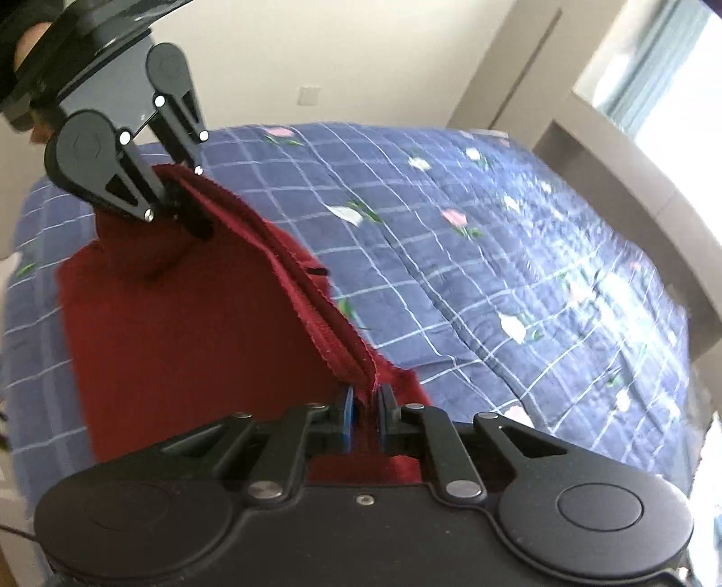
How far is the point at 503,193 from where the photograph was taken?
706mm

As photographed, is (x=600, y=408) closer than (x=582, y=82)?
Yes

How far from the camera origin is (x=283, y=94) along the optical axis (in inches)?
45.46

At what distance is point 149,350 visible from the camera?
235mm

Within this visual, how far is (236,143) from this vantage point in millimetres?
471

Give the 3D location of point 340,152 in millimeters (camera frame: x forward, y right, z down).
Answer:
(557, -45, -282)

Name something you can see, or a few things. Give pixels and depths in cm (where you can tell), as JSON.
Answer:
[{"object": "bed", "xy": [518, 252], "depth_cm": 57.7}, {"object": "bright window", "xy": [677, 76]}, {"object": "red garment", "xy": [189, 334]}]

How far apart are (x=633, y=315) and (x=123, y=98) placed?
935 mm

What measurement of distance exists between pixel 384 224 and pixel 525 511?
1.499ft

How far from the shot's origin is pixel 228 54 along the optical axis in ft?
2.89

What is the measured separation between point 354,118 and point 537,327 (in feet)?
4.59

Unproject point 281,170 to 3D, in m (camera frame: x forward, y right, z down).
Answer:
(0.471, -0.128, -0.212)

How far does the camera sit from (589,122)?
3.807ft

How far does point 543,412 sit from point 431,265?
0.824 ft

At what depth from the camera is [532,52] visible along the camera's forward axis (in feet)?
3.90

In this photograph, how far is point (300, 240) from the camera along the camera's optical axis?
0.40 m

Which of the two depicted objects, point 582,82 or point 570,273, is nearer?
point 570,273

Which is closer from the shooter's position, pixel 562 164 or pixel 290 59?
pixel 290 59
